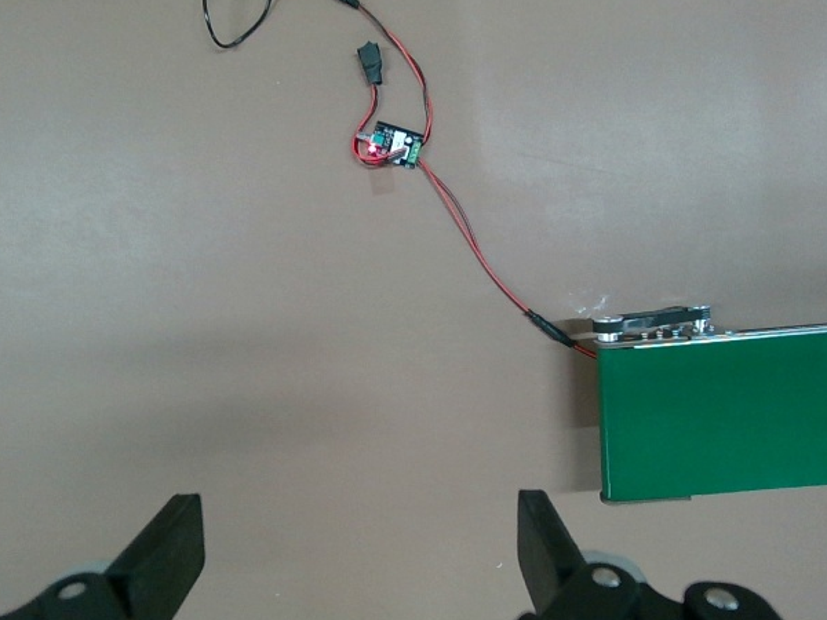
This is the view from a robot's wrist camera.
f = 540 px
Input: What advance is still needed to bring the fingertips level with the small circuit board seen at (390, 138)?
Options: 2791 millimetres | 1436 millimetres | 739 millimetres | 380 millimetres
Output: 380 millimetres
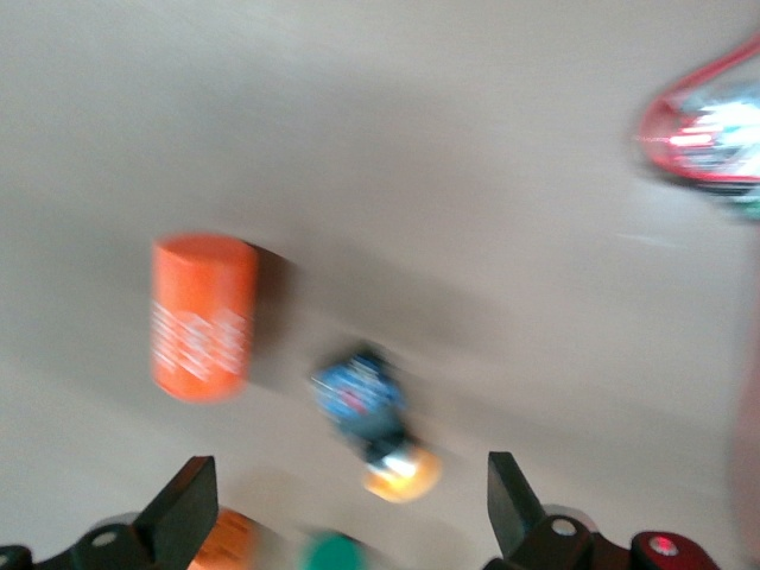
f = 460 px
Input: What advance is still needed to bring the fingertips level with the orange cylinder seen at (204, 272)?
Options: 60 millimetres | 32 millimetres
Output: 60 millimetres
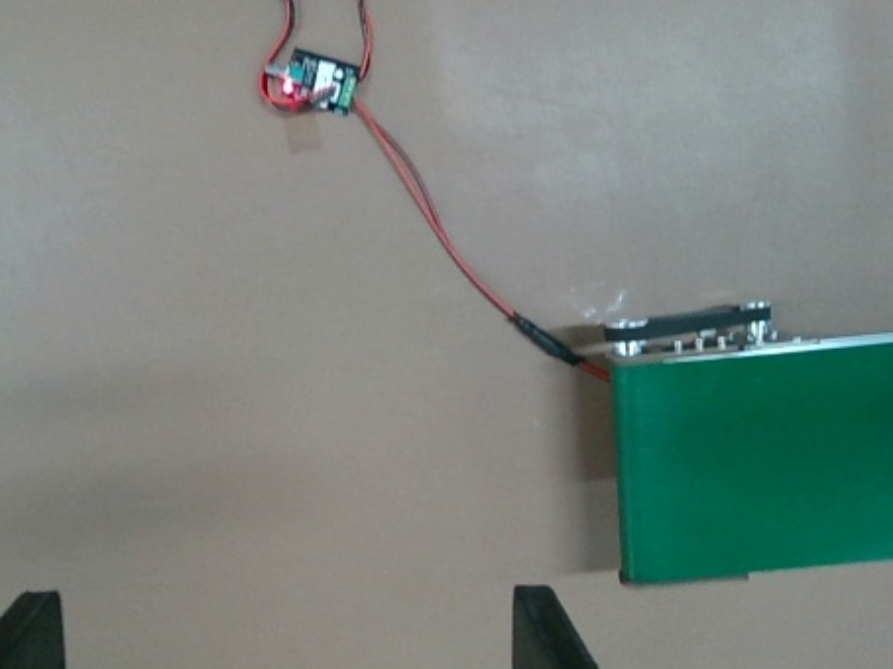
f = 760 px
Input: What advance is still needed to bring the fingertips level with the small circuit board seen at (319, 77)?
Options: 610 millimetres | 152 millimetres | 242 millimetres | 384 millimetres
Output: 384 millimetres
